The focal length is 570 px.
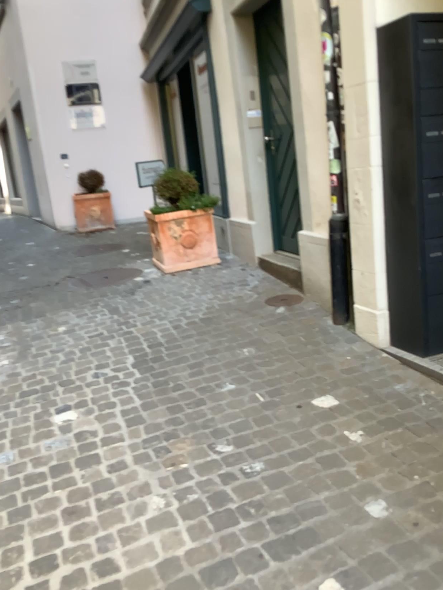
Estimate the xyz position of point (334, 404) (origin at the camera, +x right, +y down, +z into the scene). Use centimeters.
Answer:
(54, 52, 268)

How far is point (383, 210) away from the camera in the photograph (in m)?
2.99

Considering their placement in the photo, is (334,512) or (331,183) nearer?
(334,512)

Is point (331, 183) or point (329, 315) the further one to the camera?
point (329, 315)

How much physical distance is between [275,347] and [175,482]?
1.34m

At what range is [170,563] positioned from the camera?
71.7 inches

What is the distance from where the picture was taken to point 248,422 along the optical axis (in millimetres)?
2608

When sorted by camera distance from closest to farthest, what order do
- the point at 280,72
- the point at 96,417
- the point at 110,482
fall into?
the point at 110,482, the point at 96,417, the point at 280,72

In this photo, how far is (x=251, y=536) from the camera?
1894mm

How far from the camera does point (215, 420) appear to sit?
2.66 metres

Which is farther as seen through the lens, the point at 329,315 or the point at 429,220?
the point at 329,315

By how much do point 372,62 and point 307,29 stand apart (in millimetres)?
698

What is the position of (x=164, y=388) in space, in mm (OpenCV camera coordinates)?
(-303, 498, 3024)

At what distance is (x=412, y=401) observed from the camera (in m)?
2.63

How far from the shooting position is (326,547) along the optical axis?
1810 mm

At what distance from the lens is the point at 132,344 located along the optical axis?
364 cm

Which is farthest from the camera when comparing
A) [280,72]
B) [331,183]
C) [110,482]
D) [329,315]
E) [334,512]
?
[280,72]

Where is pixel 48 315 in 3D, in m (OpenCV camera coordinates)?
(-1.35, 0.16, 4.42)

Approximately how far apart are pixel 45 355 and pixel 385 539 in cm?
246

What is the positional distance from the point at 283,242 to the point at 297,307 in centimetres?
106

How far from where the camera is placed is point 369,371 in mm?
2961

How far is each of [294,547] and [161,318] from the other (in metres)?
2.43

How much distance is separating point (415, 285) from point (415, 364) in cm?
41
